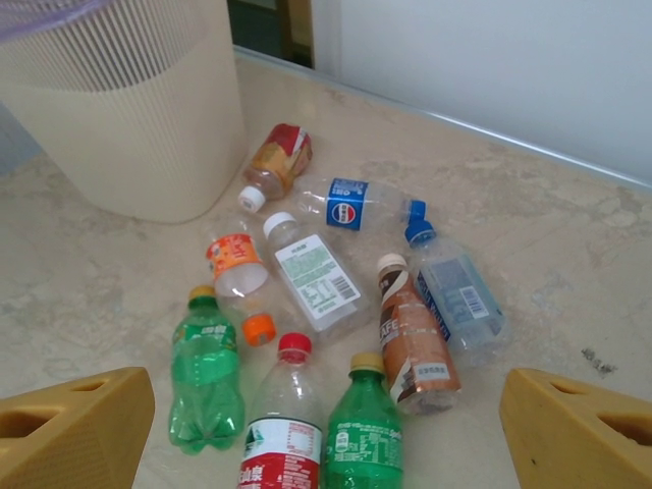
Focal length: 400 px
Input: Plotting raw top-origin pixel (x, y) centers on a standard y-up chart, which point sits nearer the chart's bottom, the blue label @ x=344, y=206 or the white label @ x=324, y=289?
1) the white label
2) the blue label
Output: 2) the blue label
Input: Counting pixel rows from the top of the image, which of the blue label @ x=344, y=206 or the white label @ x=324, y=289 has the lower row index?
1) the white label
2) the blue label
Output: 2) the blue label
